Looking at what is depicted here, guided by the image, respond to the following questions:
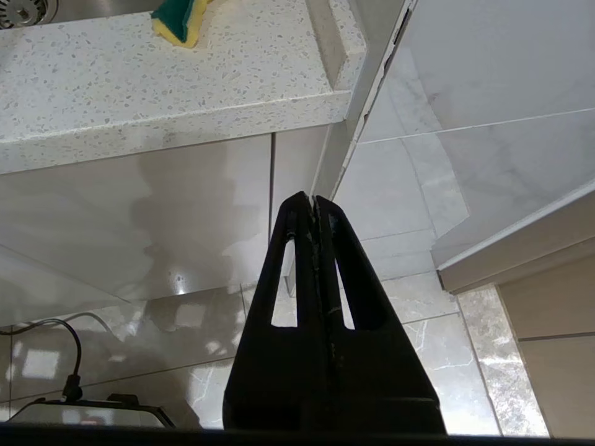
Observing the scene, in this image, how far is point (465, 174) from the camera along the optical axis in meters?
0.467

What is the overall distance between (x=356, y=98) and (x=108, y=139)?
0.586 feet

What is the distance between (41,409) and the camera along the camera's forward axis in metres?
0.750

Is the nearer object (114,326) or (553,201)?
(553,201)

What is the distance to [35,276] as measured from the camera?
61.9 cm

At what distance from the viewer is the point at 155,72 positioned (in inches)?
10.61

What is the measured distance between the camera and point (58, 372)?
3.116 ft

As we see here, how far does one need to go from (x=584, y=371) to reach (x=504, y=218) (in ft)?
1.256

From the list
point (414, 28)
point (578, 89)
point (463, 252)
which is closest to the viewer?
point (414, 28)

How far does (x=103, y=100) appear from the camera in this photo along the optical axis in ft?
0.855

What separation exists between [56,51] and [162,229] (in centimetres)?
29.0

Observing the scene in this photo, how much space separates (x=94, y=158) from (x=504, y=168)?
1.392 ft

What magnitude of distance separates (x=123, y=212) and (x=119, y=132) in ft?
0.680

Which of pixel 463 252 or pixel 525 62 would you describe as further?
pixel 463 252

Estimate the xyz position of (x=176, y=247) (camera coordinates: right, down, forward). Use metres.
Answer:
(-0.188, 0.038, 0.610)

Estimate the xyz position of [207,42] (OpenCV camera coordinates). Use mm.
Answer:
(-64, -128, 279)

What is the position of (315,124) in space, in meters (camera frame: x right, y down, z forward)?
(0.014, -0.078, 0.317)

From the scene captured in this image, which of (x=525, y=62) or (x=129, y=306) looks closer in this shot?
(x=525, y=62)

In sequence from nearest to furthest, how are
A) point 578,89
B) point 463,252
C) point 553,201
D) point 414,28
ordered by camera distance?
point 414,28, point 578,89, point 553,201, point 463,252

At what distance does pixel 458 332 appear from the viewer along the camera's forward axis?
0.959 meters

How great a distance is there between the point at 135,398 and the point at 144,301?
22.8cm

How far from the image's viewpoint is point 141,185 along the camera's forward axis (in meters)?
0.393

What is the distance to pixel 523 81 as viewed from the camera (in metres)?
0.306
